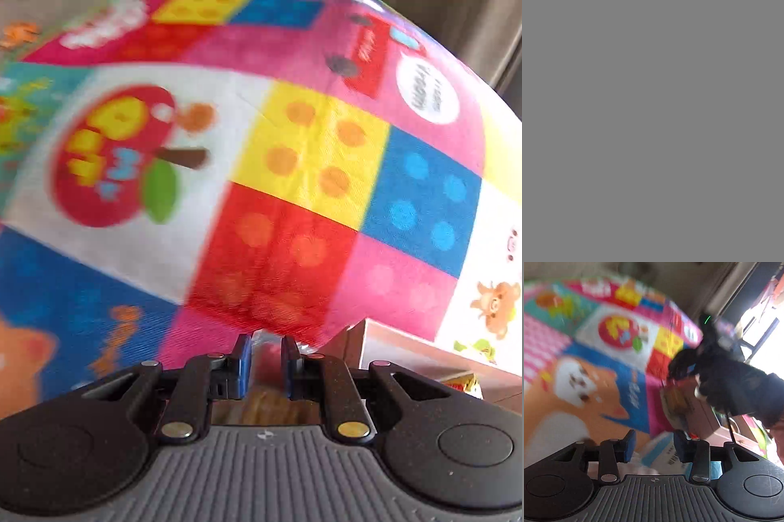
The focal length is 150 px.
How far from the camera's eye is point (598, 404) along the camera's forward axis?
0.755 feet

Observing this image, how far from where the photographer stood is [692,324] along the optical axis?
62.9cm

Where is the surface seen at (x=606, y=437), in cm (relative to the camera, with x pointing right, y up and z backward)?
(-6.4, -6.1, -19.4)

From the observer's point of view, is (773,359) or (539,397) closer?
(539,397)

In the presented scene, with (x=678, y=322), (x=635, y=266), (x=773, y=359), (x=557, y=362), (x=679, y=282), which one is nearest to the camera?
(x=557, y=362)

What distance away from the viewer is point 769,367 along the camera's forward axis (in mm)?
2075

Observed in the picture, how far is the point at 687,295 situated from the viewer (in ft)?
3.61

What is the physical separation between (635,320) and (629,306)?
8.5cm

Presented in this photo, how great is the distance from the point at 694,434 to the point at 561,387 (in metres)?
0.27

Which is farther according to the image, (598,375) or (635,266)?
(635,266)

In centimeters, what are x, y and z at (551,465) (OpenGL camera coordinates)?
(-5.2, -3.7, -6.0)

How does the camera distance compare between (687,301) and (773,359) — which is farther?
(773,359)

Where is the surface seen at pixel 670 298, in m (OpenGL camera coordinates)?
(0.138, 0.784, -1.134)

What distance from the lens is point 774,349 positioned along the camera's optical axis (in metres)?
2.03

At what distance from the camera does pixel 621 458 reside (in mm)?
92

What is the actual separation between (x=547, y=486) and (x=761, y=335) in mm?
3299

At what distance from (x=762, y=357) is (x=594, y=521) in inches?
119.50

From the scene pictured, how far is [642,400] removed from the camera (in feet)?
1.01

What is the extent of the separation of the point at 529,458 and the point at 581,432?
0.254 ft

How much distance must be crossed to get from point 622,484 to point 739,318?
1.34 metres

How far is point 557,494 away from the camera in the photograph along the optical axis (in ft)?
0.14

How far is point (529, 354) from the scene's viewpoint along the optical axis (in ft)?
0.66

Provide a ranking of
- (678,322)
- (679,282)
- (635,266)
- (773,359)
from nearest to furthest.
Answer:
(678,322) < (635,266) < (679,282) < (773,359)
